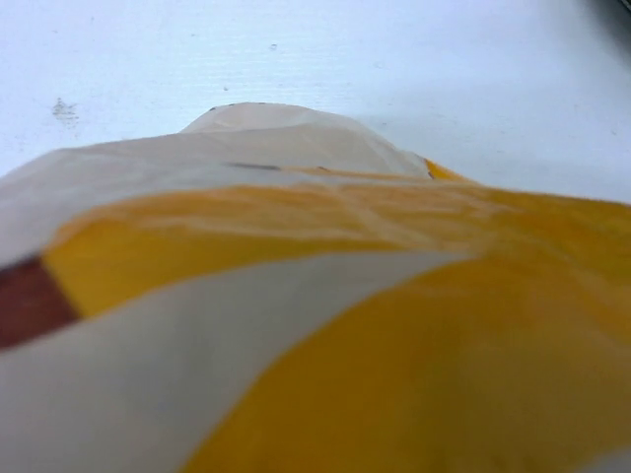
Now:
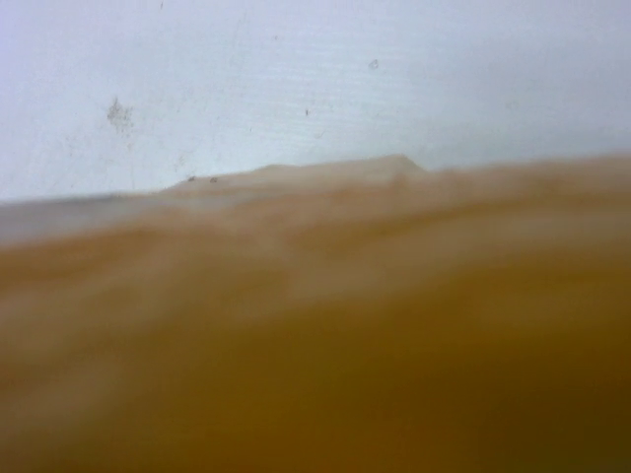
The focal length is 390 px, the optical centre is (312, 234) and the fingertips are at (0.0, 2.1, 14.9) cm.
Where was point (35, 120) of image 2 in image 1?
out of view
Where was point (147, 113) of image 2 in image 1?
[90, 106]
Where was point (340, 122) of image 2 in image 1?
[253, 93]
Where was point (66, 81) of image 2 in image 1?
[9, 88]
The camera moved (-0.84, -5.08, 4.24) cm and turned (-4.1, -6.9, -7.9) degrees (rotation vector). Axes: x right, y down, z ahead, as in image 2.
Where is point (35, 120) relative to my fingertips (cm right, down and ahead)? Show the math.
In image 1: out of view, so can't triangulate
Depth ~ 22.9 cm
Right of the camera ~ -16.5 cm
Down from the camera ~ -6.8 cm
From the fingertips = (right, down, depth) - fingertips = (-16.5, -6.8, 22.9) - (0.0, 2.1, 14.9) = (-16.5, -8.9, 8.0) cm
Would closing now pinch that exact spot? no
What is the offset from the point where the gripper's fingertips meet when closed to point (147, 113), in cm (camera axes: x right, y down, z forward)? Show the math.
In image 1: (90, 106)
Lens distortion: small
Without the rotation = (90, 106) rotated by (4.1, 6.9, 7.9) degrees = (164, 57)
Shift in y = 57 - 113 = -56 px
Pixels from centre = 57 - 234 = -177 px
Depth = (focal length * move down - pixels from centre * move ahead) / shift = (390 * (-5.08) - (-177) * 4.24) / (-56) = (-1981.2 - (-750.48)) / (-56) = -1230.72 / (-56) = 22.0 cm
Right of the camera = (x - centre x) * depth / focal length = (147 - 312) * 22.0 / 390 = -9.3 cm
Down from the camera = (y - centre y) * depth / focal length = (113 - 234) * 22.0 / 390 = -6.8 cm
From the fingertips = (right, down, depth) - fingertips = (-9.3, -6.8, 22.0) - (0.0, 2.1, 14.9) = (-9.3, -8.9, 7.1) cm
Would closing now pinch that exact spot? no
